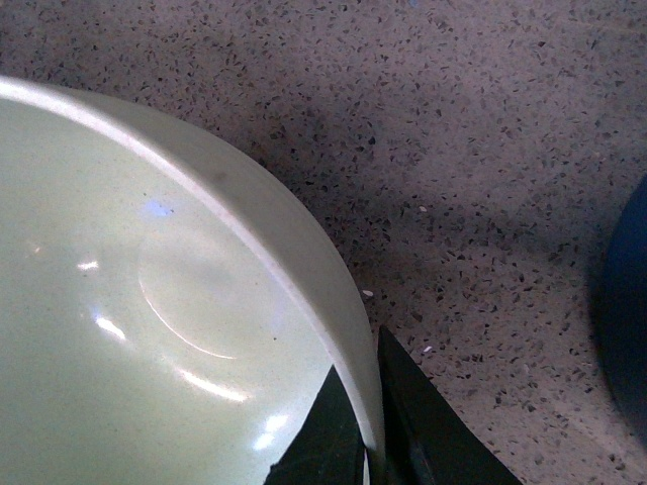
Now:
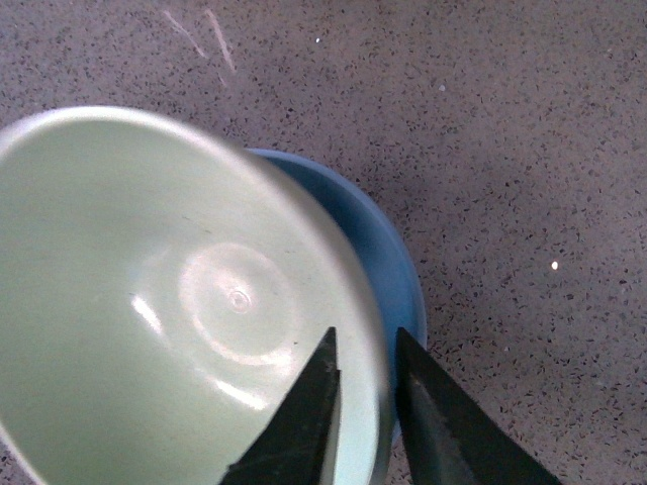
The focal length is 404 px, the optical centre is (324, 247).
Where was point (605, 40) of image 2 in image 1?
out of view
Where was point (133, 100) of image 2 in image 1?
out of view
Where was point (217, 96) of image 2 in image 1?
out of view
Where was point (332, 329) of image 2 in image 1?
on the gripper
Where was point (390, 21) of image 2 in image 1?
out of view
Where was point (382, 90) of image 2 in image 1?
out of view
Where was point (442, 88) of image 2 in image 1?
out of view
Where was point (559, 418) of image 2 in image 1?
[178, 95]
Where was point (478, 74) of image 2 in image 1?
out of view
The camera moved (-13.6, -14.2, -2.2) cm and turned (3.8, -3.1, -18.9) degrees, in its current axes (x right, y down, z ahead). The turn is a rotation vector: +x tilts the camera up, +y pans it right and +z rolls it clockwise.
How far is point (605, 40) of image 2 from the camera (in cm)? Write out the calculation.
Match in image 1: out of view, so can't triangulate
Depth by eye ≈ 20.7 cm
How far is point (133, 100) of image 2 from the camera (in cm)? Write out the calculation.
Match in image 1: out of view, so can't triangulate
Depth by eye ≈ 23.0 cm
